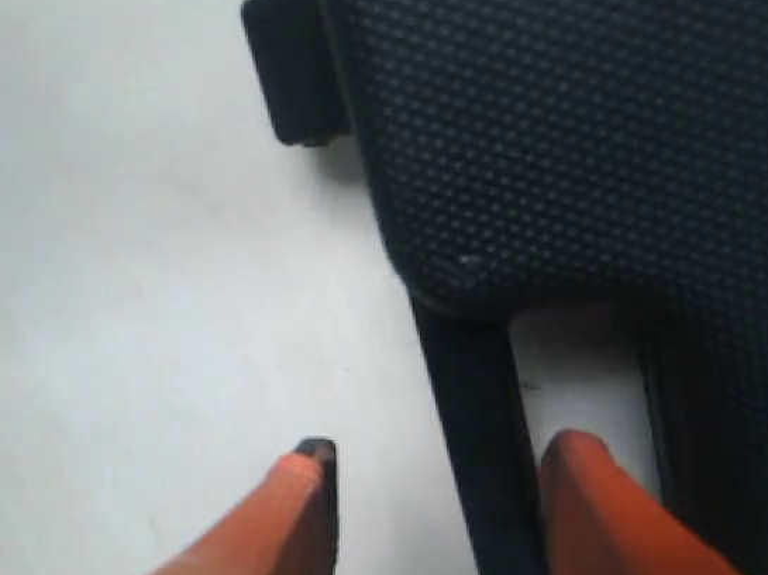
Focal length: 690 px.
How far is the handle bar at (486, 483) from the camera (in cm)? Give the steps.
Actual size ~ 1.4 cm
Opposite edges: (457, 491), (535, 472)
Apparent size = sqrt((535 - 457)**2 + (491 - 472)**2) = 80 px
Depth = focal length * actual size / apparent size = 690 * 1.4 / 80 = 12.1 cm
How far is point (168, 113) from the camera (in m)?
0.147
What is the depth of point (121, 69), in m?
0.146
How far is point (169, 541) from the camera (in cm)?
18.1
